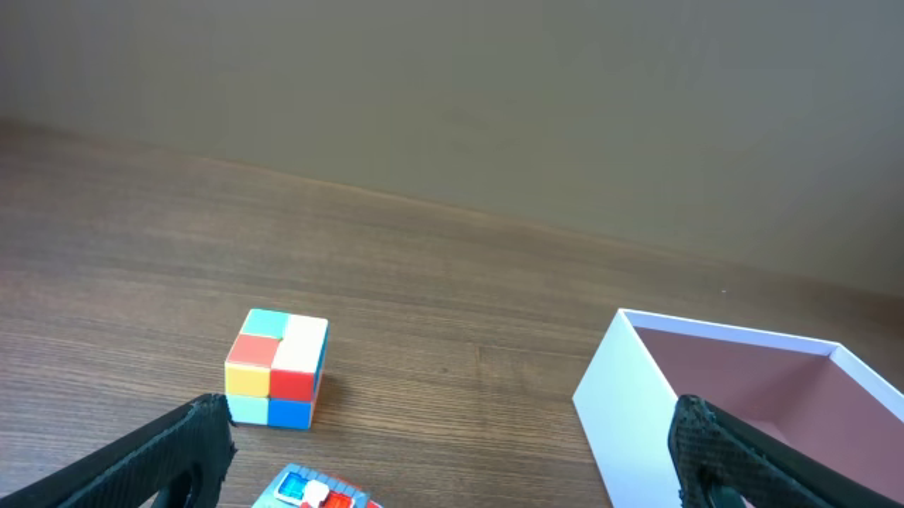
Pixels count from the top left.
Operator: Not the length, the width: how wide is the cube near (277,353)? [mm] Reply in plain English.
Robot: The real width of the cube near (277,353) is roughly 52 millimeters.
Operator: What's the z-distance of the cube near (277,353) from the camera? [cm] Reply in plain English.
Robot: Along the camera's viewing axis, the cube near (277,353) is 26.2 centimeters out.
